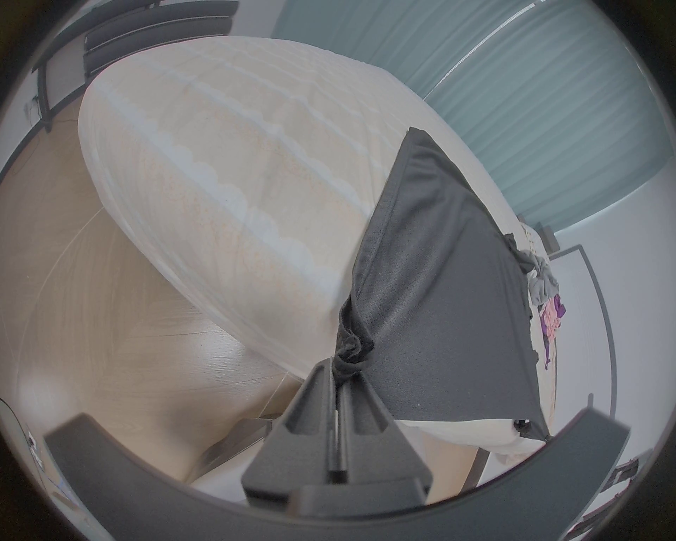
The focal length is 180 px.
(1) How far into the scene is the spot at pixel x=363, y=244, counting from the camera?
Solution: 13.3 cm
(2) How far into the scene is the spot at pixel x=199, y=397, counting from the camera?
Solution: 30.9 cm
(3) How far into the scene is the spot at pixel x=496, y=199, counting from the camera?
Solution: 63.1 cm
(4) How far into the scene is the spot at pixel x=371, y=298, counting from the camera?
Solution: 13.2 cm
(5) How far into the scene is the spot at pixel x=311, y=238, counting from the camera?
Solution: 11.9 cm
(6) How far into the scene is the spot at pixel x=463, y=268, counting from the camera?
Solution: 21.3 cm
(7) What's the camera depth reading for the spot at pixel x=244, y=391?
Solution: 36.6 cm
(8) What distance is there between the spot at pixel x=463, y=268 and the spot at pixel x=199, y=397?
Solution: 58.7 cm
